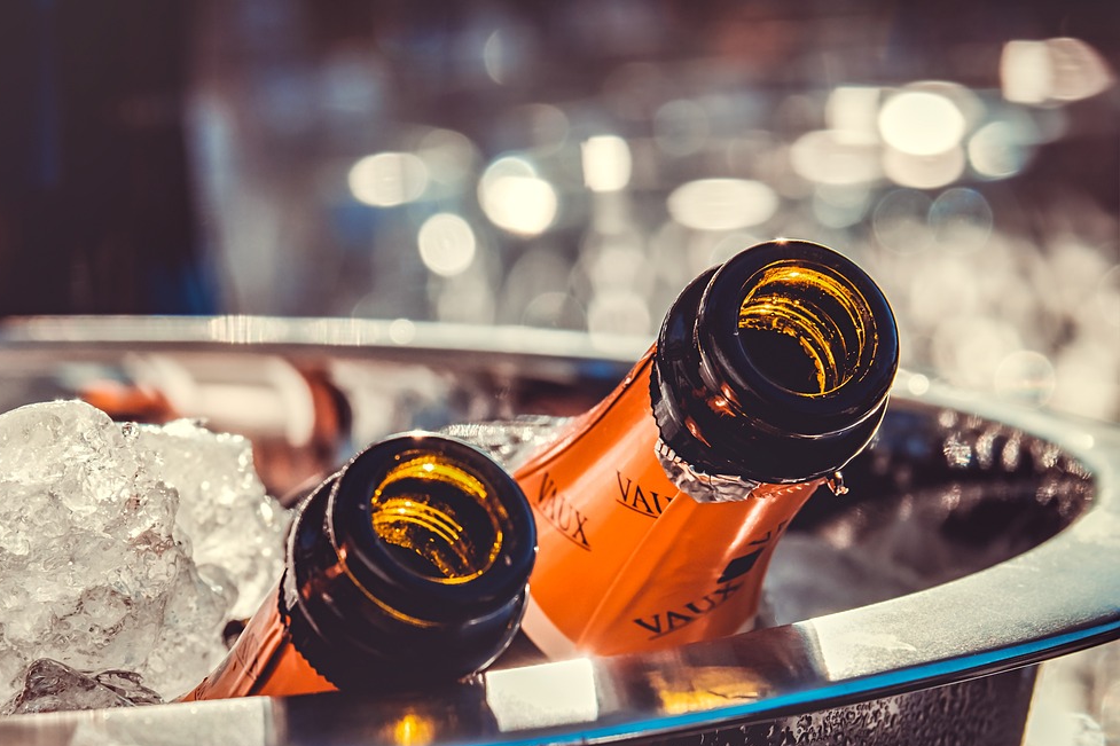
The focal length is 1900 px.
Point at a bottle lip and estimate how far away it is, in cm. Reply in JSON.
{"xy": [761, 401], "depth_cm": 26.6}
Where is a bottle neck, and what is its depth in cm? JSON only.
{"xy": [407, 567], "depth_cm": 24.9}
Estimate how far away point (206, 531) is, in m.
0.367
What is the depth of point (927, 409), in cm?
36.7
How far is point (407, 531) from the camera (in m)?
0.288
